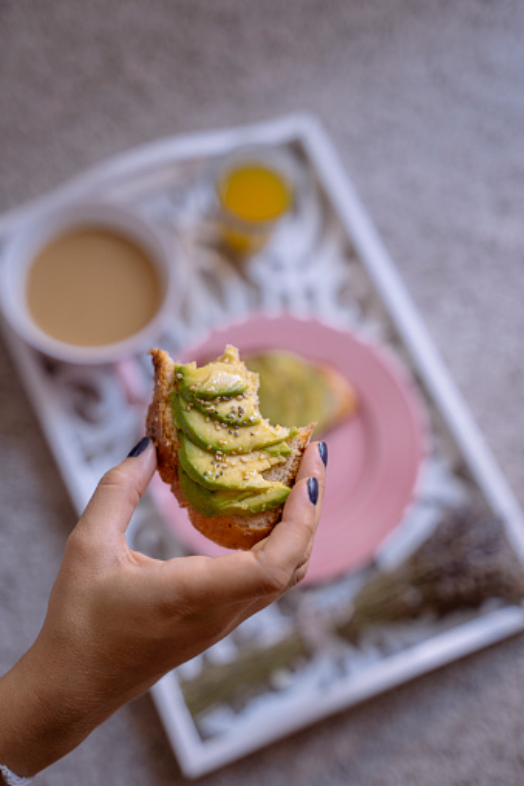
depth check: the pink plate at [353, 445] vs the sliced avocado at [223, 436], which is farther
pink plate
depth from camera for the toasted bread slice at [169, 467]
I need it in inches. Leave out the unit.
21.4
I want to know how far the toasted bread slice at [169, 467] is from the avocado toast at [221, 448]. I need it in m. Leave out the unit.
0.040
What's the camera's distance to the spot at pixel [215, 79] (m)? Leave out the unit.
0.865
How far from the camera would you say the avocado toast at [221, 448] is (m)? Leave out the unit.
0.517
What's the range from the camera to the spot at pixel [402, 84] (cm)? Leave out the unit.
88.9
